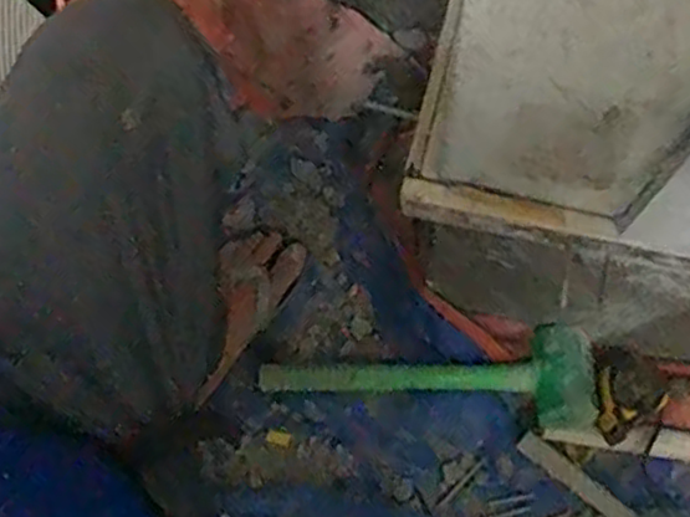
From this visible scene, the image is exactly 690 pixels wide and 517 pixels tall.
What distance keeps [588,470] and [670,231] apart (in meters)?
0.45

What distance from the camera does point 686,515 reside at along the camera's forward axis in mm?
866

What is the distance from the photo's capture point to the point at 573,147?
46.9cm

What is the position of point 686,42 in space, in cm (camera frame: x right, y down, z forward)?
(14.7, -9.3, 35.0)

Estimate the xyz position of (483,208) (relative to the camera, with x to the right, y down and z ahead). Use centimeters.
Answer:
(9.4, -3.4, 55.9)

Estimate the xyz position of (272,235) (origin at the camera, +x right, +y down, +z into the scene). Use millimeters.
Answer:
(-82, -26, 944)

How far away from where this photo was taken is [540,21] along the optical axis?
0.36 meters

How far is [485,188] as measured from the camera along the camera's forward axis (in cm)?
54.9

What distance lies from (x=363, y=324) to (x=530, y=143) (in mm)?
485

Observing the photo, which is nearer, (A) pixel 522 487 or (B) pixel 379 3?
(A) pixel 522 487

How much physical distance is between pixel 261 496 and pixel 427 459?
184 millimetres

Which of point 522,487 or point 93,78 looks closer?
point 93,78

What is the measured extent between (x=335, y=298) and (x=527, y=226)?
41.4 centimetres

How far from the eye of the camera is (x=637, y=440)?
87.1 centimetres

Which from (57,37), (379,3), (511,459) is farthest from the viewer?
(379,3)

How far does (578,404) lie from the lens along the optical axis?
862 millimetres

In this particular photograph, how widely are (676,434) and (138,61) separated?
0.67m

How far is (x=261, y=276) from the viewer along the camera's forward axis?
936 millimetres

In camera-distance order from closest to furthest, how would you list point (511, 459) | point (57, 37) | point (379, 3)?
point (57, 37)
point (511, 459)
point (379, 3)

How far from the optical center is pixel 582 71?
1.295 feet

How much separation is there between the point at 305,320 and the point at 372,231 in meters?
0.13

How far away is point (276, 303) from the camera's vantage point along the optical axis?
0.93 m
